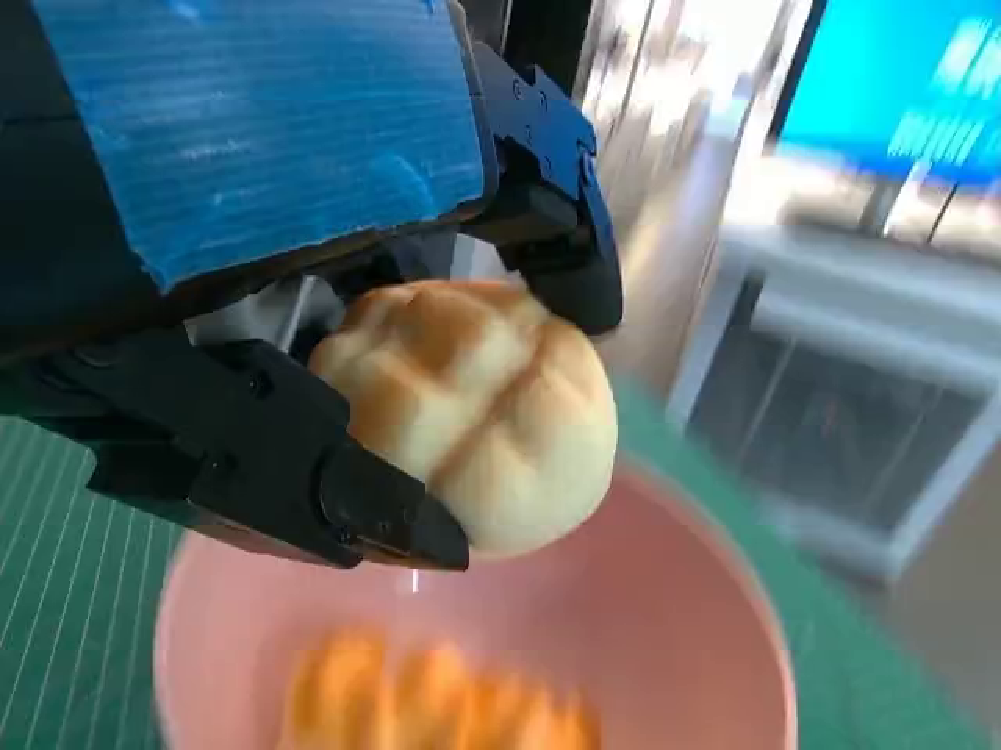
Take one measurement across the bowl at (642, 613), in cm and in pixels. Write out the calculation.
Real span ≈ 18.9 cm
Edge pixels: (161, 607), (770, 607)
Apparent span = 770 - 161 = 609 px
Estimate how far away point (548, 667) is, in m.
0.25
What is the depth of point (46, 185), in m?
0.05
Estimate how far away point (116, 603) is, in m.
0.27
